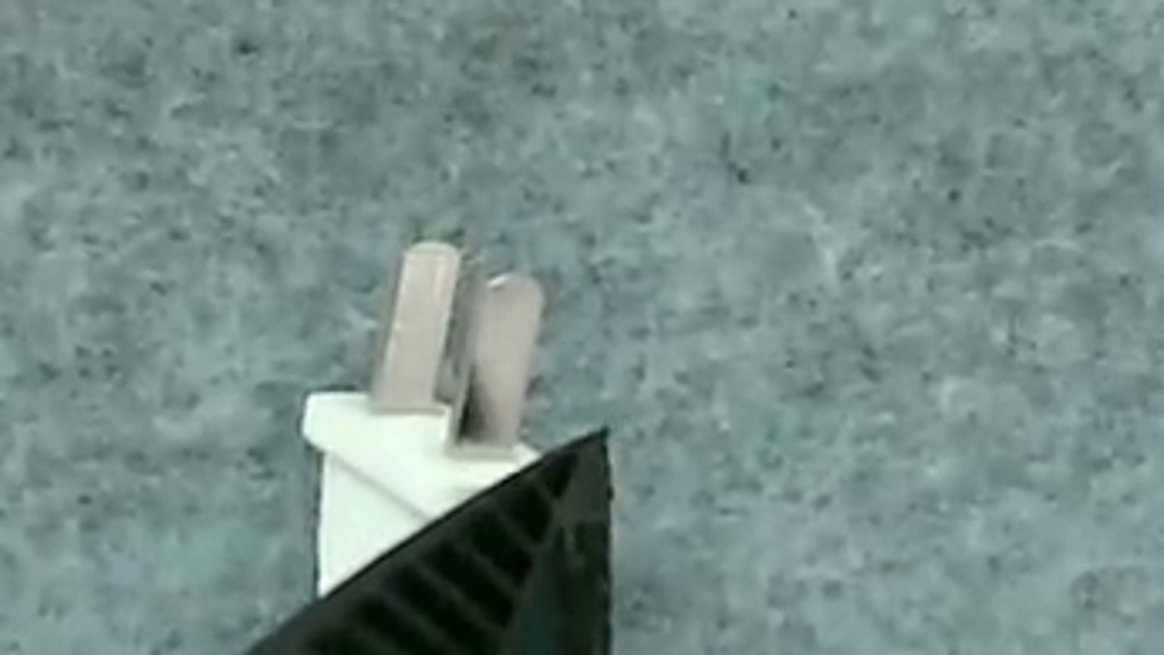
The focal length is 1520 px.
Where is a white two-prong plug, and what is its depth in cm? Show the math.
Position in the image: (406, 443)
Endpoints: (304, 414), (520, 425)
Size in the image = √((520 - 304)² + (425 - 414)²) = 216 px
True size ≈ 1.8 cm
Depth = focal length × true size / size in the image = 1520 × 1.8 / 216 = 12.7 cm
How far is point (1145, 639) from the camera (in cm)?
13.2
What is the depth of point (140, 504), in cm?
14.0
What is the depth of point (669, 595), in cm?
13.6
